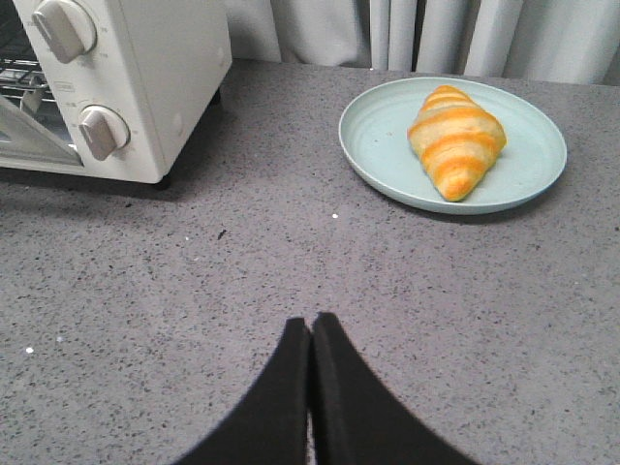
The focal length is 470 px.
| the bread real width | 8.1 centimeters |
| the plate z-depth | 49.1 centimeters |
| the plate at x=375, y=120 distance from the bread at x=457, y=139 | 11.0 centimeters |
